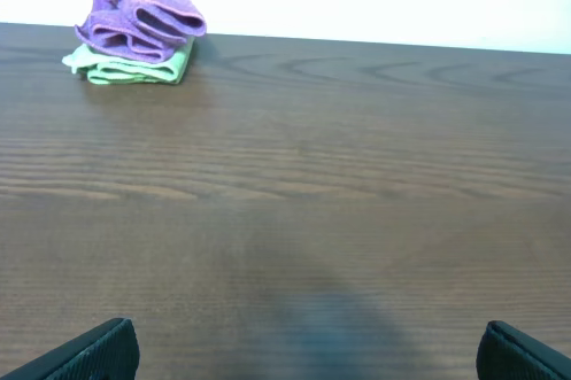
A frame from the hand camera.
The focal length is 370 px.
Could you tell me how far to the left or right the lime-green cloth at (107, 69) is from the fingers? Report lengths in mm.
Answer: 222 to the left
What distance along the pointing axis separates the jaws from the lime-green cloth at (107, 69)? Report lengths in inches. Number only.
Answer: 14.6
